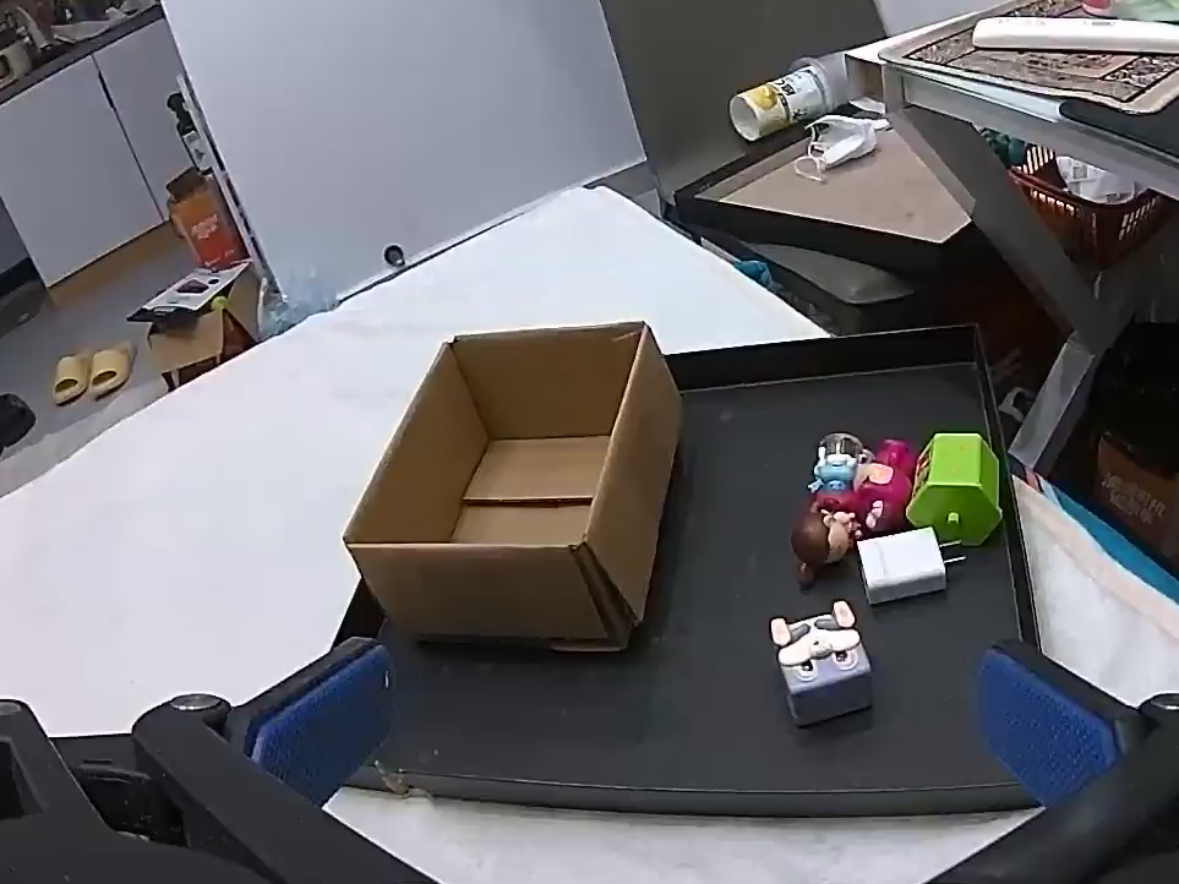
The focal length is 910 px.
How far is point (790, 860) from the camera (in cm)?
39.3
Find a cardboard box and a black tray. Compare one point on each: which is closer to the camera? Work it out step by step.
Cardboard box: pixel (509, 516), depth ≈ 60.0 cm
Black tray: pixel (680, 720), depth ≈ 46.6 cm
Comparison: 46.6 < 60.0
Closer: black tray
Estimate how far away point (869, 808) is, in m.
0.40
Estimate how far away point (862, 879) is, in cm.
37.7
